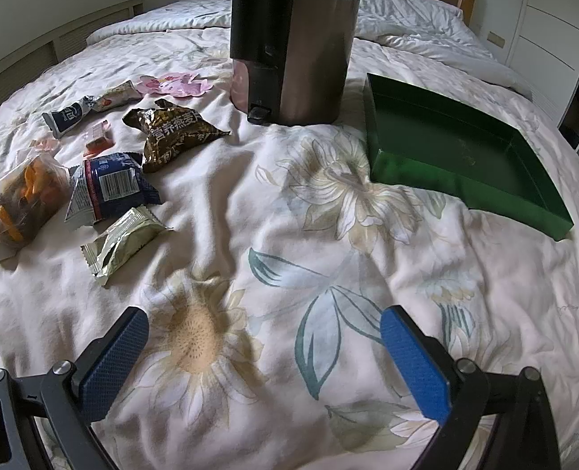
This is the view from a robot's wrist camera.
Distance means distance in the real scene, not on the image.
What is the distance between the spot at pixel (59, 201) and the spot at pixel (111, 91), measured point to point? About 19 centimeters.
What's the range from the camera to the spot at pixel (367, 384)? About 13 centimeters.
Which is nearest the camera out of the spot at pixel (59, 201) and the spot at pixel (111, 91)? The spot at pixel (59, 201).
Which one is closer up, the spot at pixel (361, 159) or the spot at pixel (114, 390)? The spot at pixel (114, 390).
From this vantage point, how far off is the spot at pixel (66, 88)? About 33 centimeters.
